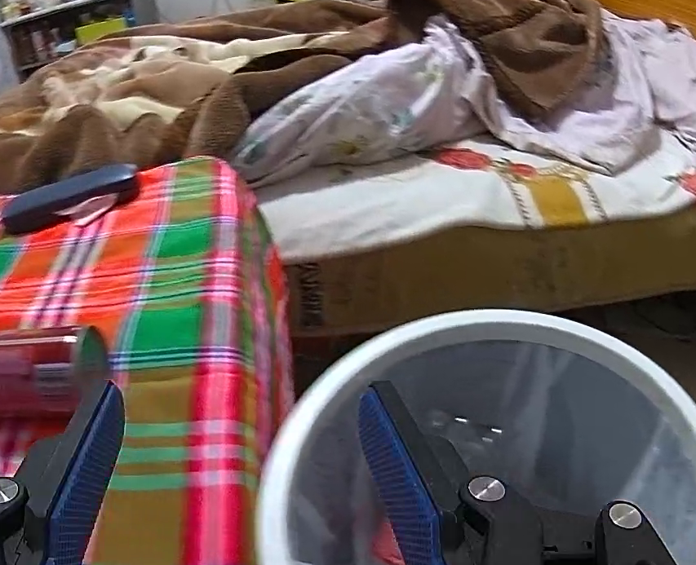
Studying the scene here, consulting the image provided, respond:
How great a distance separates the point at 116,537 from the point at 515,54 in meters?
0.943

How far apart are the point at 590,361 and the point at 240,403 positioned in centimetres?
20.9

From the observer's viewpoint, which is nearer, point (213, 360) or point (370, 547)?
point (213, 360)

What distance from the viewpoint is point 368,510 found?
1.037 ft

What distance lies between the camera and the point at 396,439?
0.098m

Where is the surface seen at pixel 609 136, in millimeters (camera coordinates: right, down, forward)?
(467, -241, 767)

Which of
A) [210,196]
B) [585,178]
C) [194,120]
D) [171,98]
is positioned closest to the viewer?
[210,196]

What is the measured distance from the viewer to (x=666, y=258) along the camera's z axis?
0.692 meters

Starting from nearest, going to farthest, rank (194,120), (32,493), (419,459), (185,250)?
(32,493) → (419,459) → (185,250) → (194,120)

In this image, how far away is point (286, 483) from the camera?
212 mm

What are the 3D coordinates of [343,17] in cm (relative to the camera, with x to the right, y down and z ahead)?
(1.8, -78.9, 136.5)

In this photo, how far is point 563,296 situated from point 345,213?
1.135 ft

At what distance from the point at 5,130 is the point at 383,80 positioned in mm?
666

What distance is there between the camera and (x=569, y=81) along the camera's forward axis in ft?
2.741

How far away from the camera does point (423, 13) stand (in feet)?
2.878

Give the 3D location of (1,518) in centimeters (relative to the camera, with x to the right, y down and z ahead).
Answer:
(-5.2, 3.8, 5.8)

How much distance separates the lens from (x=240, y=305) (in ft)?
1.088

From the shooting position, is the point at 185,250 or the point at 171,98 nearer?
the point at 185,250

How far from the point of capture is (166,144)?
60.2 cm

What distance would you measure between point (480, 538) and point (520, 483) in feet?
1.004

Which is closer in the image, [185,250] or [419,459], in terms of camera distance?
[419,459]

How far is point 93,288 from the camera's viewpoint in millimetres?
341

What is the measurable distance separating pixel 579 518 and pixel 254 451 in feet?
0.632
